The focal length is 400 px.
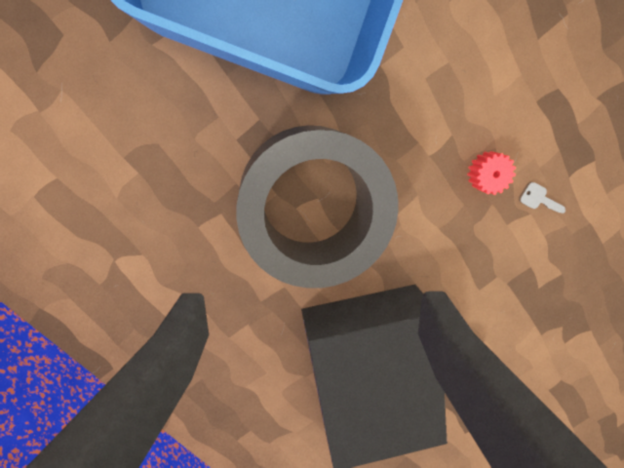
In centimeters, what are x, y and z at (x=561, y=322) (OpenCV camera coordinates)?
(24.8, 8.8, 39.4)

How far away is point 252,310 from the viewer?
0.343 metres

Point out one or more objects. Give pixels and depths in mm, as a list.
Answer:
- gear [491, 173]: 316 mm
- key [538, 198]: 343 mm
- box [374, 377]: 320 mm

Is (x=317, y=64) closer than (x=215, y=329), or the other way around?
(x=317, y=64)

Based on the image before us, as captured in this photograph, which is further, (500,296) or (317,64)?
(500,296)

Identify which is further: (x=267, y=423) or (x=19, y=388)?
(x=19, y=388)

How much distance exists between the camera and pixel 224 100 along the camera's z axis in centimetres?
28.6

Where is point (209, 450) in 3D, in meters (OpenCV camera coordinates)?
(-0.100, 0.211, 0.386)

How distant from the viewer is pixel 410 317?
1.015ft

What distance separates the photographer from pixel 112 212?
11.82 inches

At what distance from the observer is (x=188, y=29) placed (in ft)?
0.681

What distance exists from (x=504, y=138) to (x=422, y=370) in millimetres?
200

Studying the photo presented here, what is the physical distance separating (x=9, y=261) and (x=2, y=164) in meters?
0.075

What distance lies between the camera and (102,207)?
0.298 m

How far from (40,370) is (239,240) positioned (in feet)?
1.702

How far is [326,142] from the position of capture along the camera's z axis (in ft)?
0.846

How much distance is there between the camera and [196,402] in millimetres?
366

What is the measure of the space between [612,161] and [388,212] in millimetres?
223
